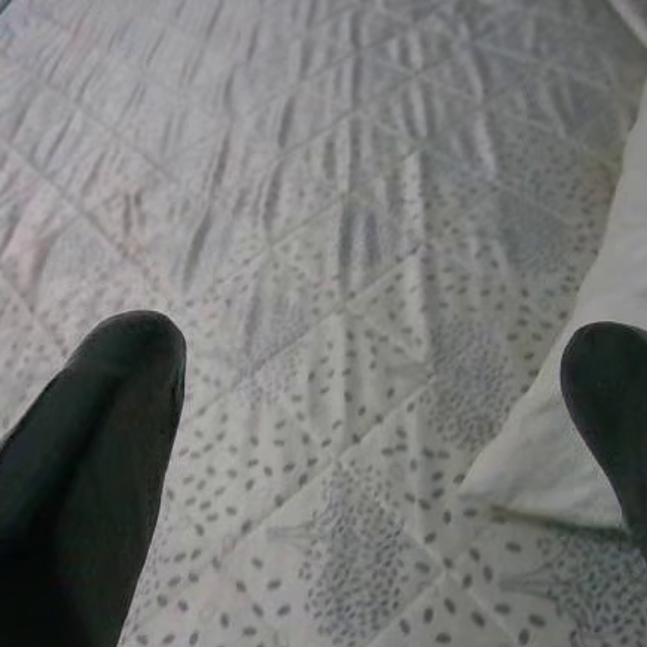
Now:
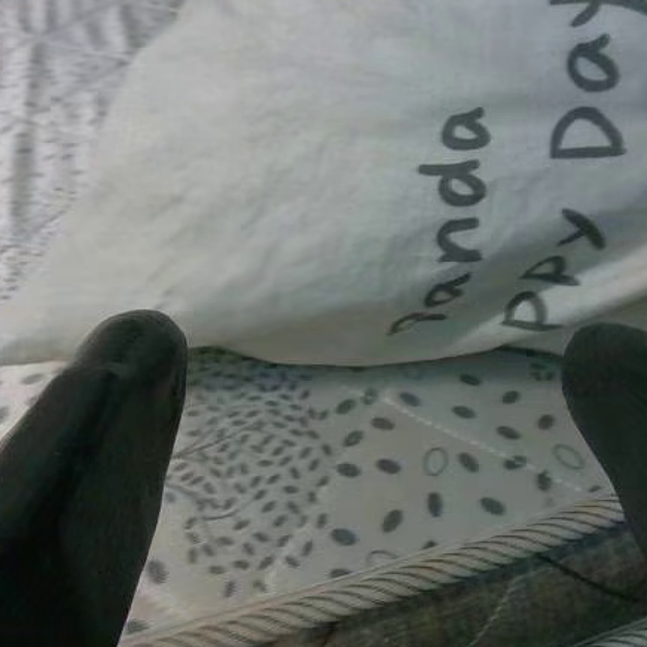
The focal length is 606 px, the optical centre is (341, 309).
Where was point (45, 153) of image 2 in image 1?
[445, 283]
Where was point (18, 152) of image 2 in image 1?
[426, 279]
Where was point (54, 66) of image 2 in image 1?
[439, 183]
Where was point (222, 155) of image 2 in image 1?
hidden
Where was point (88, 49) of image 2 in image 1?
[465, 167]
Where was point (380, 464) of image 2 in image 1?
out of view
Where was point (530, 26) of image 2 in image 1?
out of view
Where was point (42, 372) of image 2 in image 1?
[469, 491]
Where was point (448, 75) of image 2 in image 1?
out of view
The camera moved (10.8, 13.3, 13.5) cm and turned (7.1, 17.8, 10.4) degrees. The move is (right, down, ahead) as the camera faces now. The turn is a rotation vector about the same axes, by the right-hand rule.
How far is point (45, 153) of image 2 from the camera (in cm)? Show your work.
Same point in image 1: (445, 283)
Lens distortion: small
Without the rotation = (445, 283) rotated by (-7.1, -17.8, -10.4) degrees = (256, 357)
Shift in x = 256 - 45 = 211 px
Pixels from centre = 256 - 341 = -85 px
Depth = (focal length * move right - pixels from centre * move ahead) / shift = (606 * 10.8 - (-85) * 13.5) / 211 = (6544.8 - (-1147.5)) / 211 = 7692.3 / 211 = 36.5 cm
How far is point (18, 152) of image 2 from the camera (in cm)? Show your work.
Same point in image 1: (426, 279)
Lens distortion: small
Without the rotation = (426, 279) rotated by (-7.1, -17.8, -10.4) degrees = (237, 357)
Shift in x = 237 - 18 = 219 px
Pixels from centre = 237 - 341 = -104 px
Depth = (focal length * move right - pixels from centre * move ahead) / shift = (606 * 10.8 - (-104) * 13.5) / 219 = (6544.8 - (-1404)) / 219 = 7948.8 / 219 = 36.3 cm
